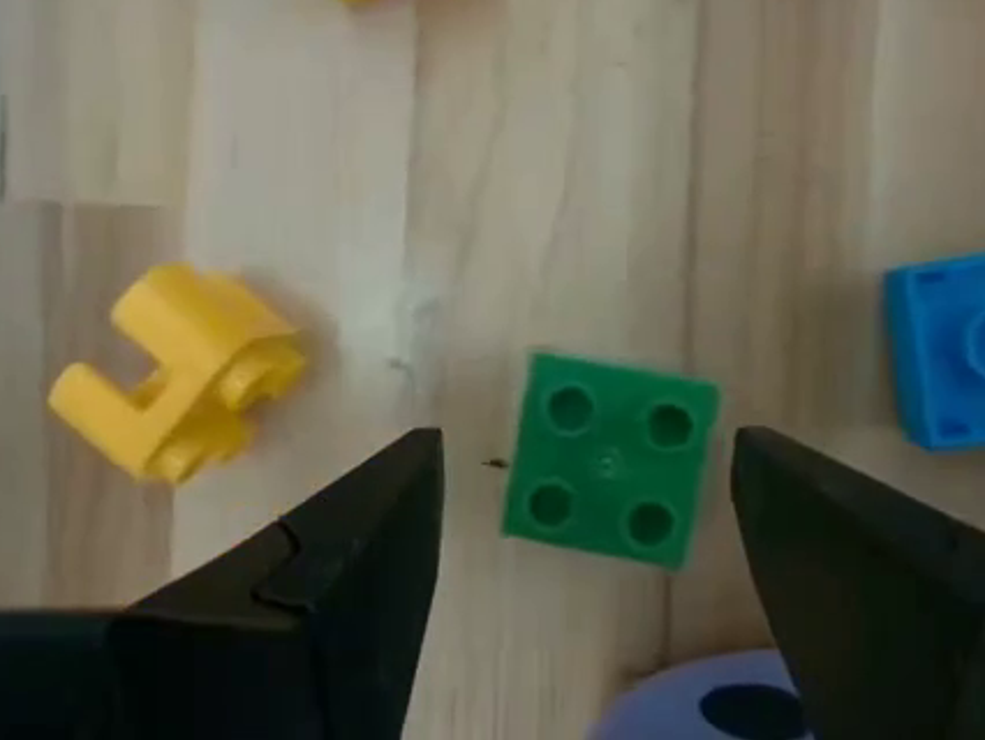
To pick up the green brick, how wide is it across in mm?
31 mm

